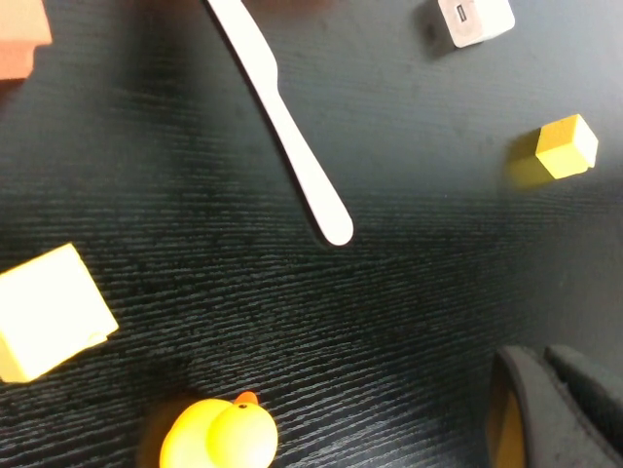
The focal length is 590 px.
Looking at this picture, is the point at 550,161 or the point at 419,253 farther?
the point at 550,161

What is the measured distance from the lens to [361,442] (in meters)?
0.078

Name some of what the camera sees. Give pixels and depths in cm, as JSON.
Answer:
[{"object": "yellow duck", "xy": [219, 435], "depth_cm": 25.6}]

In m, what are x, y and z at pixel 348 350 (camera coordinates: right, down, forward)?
(0.024, 0.065, 0.352)

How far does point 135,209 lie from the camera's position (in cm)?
29.1

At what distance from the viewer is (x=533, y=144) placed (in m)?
0.557

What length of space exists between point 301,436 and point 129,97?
20.0cm

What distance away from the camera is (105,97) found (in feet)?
0.972

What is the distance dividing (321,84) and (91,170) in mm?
177

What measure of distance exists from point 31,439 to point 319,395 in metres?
0.150

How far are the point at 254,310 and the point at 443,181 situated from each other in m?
0.208

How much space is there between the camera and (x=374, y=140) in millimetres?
416

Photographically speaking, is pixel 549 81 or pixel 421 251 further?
pixel 549 81

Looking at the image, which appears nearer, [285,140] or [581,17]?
[285,140]

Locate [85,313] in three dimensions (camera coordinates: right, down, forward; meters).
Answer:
(-0.081, 0.026, 0.216)

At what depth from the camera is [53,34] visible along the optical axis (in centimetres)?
28.8

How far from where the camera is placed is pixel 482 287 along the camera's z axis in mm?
450

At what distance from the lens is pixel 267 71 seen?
1.208ft
